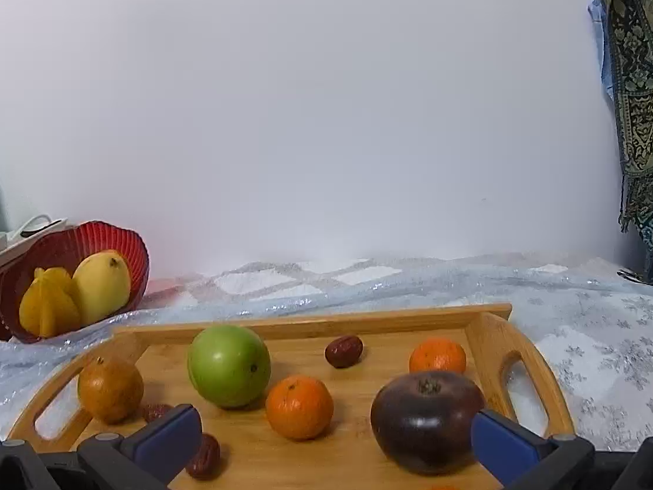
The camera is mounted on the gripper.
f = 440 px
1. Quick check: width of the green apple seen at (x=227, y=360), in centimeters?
5.8 cm.
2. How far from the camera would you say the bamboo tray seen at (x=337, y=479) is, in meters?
0.236 m.
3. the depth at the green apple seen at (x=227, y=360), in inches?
11.1 in.
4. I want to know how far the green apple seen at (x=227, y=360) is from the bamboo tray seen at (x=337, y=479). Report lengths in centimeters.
10.6 cm.
